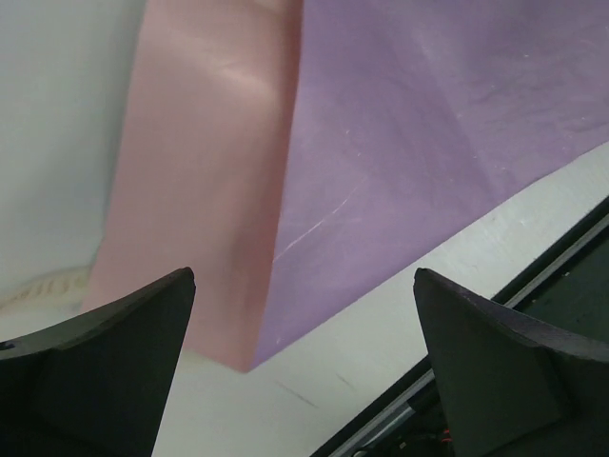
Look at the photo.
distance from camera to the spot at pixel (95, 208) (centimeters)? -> 26.4
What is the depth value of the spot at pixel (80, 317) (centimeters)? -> 9.4
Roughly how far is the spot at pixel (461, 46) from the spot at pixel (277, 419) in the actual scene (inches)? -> 14.2
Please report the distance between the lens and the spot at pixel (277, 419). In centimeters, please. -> 36.6
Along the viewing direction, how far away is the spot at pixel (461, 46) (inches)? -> 10.5
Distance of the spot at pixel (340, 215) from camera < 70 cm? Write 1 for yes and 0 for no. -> 1
